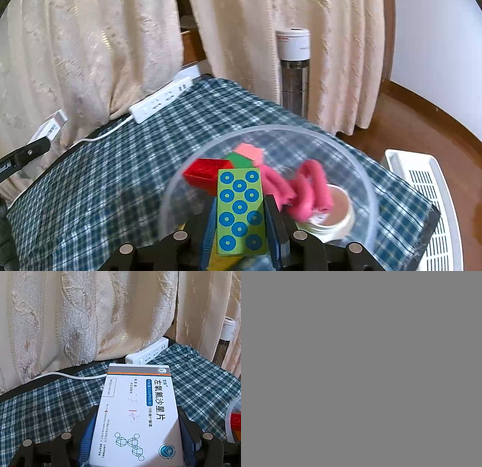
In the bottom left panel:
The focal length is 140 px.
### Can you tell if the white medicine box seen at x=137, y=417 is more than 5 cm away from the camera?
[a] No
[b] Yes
b

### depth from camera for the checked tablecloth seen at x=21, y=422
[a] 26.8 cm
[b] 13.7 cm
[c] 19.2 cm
a

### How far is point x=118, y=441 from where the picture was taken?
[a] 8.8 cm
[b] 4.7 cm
a

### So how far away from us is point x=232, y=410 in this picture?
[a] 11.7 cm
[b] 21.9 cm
b

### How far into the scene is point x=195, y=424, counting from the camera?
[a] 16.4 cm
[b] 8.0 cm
b

